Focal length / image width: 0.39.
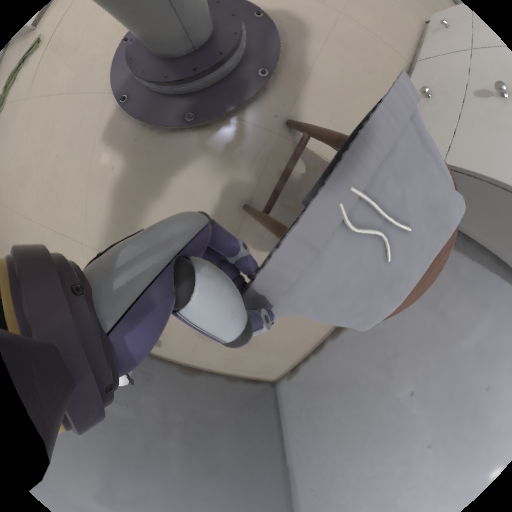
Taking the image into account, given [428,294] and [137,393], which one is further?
[137,393]

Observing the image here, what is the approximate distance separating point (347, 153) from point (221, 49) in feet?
1.52

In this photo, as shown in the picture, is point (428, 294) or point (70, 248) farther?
point (70, 248)

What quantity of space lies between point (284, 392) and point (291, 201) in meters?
1.21

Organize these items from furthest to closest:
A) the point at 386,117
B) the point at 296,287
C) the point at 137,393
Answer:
1. the point at 137,393
2. the point at 296,287
3. the point at 386,117

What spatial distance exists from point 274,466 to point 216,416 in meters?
0.49

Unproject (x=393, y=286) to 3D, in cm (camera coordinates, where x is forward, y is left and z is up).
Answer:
(21.6, -18.3, -4.0)

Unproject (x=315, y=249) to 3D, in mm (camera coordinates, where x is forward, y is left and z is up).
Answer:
(168, -52, 6)

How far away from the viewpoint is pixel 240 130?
0.51 m

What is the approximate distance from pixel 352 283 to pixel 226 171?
1.654ft

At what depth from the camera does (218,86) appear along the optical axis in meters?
0.40

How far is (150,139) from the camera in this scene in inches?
19.15

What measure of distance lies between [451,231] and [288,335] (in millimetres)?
913

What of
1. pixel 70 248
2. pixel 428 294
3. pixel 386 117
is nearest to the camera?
pixel 386 117

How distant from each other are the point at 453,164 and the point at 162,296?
1.662 feet

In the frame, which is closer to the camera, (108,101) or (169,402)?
(108,101)

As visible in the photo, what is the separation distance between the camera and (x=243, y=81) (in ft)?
1.29

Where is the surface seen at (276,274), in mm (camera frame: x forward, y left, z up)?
(171, -18, -16)

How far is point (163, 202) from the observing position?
1.953 ft

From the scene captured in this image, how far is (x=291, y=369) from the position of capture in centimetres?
117.1

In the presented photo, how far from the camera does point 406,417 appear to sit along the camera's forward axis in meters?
0.39

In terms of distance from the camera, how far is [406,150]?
13.8 centimetres

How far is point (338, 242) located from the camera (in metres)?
0.18
